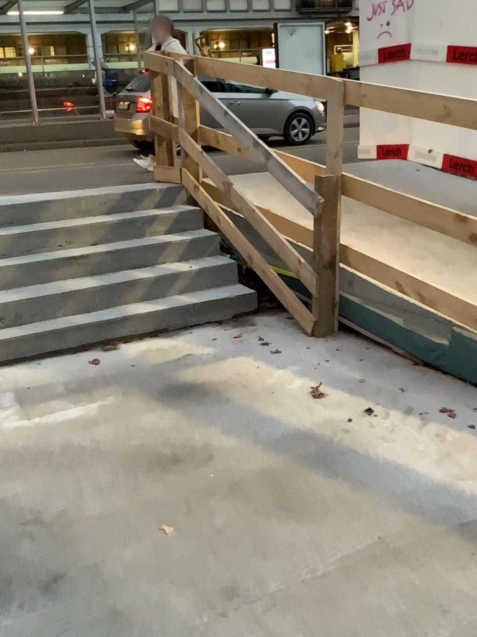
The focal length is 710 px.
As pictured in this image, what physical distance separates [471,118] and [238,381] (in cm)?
179

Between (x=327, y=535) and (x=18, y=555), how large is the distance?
105 centimetres

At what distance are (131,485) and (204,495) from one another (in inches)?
12.5

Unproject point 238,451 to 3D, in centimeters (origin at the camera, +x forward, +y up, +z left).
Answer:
(307, -57, 0)

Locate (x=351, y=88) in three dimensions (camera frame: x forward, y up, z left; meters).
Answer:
(3.83, 1.26, -0.62)

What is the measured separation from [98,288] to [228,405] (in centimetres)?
167

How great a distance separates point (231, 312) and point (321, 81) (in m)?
1.64

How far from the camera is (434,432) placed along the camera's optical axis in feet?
10.1

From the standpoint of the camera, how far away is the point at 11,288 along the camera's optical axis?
468 cm

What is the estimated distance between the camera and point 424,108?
3341mm

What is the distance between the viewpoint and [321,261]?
428cm

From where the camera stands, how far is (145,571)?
2280 mm

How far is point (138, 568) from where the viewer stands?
230 cm

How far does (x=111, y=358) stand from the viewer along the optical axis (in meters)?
4.34

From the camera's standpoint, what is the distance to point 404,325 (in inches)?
154

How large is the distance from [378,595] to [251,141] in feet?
10.6

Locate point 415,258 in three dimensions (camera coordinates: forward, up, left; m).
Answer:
(4.32, 0.37, -1.08)

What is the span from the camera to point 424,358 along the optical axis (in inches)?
152
